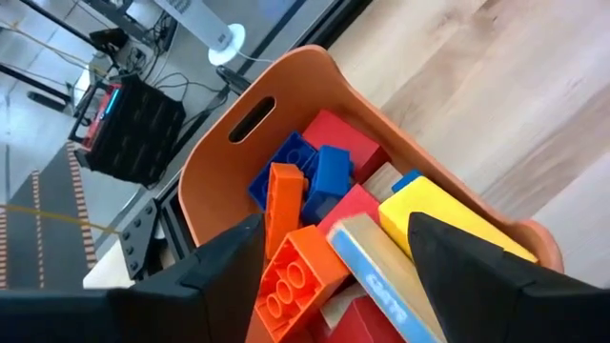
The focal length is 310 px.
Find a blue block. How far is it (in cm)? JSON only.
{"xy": [329, 189], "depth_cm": 18.7}
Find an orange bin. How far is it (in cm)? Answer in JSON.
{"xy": [301, 86], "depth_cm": 22.8}
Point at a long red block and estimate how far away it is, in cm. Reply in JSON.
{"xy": [329, 131], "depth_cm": 23.0}
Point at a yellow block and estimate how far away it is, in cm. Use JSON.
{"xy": [422, 196], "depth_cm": 14.8}
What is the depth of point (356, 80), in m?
0.276
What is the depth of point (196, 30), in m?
1.682
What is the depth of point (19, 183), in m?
3.003
